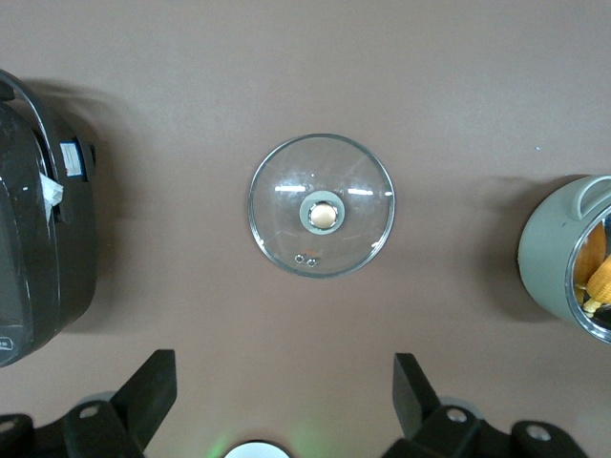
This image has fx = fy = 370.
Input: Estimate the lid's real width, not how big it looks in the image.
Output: ~240mm.
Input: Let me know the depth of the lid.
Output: ~560mm.
